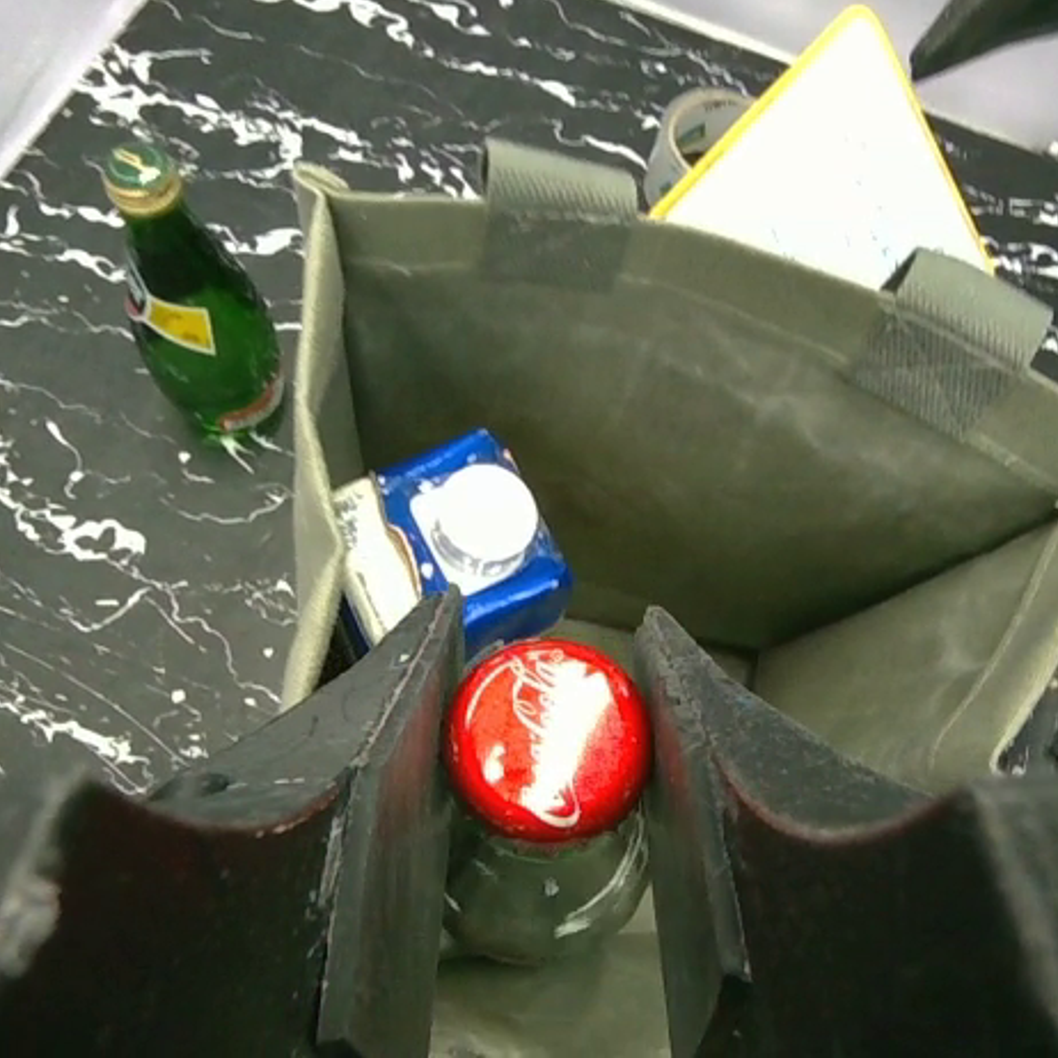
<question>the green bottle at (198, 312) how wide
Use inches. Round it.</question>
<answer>2 inches</answer>
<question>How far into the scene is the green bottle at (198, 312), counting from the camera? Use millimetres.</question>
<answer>413 millimetres</answer>
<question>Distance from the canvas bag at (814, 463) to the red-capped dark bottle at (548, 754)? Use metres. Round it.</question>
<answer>0.23 metres</answer>
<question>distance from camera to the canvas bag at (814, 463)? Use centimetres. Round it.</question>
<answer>29 centimetres</answer>
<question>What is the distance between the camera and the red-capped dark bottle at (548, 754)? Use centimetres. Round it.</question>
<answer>9 centimetres</answer>
